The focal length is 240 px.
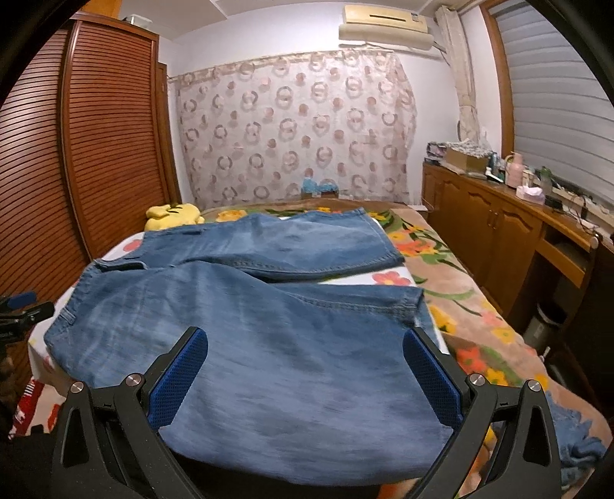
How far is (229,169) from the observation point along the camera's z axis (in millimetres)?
2041

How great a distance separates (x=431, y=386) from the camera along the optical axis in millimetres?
84

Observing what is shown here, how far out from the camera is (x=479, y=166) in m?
1.175

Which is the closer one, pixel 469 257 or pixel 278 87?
pixel 469 257

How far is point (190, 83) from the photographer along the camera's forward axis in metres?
1.614

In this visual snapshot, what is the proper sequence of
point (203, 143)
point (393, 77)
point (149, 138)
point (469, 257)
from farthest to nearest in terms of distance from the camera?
1. point (203, 143)
2. point (393, 77)
3. point (469, 257)
4. point (149, 138)

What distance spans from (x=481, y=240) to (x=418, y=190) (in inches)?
39.54

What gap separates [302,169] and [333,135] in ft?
1.367

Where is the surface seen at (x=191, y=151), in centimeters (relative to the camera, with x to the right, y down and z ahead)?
(-109.7, -111.7, 196.7)

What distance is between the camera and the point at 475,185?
43.63 inches

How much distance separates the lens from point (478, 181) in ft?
3.608

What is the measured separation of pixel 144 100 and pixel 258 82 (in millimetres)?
1103

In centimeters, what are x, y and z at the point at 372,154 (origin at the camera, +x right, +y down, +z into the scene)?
(59.4, -95.5, 184.2)

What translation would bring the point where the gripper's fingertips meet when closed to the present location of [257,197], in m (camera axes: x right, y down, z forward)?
(-0.434, -0.668, 2.018)

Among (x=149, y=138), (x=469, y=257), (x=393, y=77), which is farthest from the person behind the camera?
(x=393, y=77)

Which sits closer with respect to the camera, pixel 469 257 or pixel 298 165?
pixel 469 257

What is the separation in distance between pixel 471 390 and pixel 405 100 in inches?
88.59

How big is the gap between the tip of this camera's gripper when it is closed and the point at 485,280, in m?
1.378

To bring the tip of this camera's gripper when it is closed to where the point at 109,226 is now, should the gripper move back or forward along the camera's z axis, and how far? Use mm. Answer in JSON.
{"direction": "forward", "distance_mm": 710}

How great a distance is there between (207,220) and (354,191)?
130.5 cm

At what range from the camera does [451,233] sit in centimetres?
147.8

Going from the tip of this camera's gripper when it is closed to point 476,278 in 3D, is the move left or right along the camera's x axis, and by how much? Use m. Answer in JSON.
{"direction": "right", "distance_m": 1.030}

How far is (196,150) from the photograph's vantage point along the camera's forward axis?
6.436 ft

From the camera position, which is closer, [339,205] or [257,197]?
[339,205]

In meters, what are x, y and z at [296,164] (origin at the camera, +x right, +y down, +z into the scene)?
(-0.068, -0.893, 1.986)

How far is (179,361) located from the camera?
0.089 metres

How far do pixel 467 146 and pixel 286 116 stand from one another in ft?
4.942
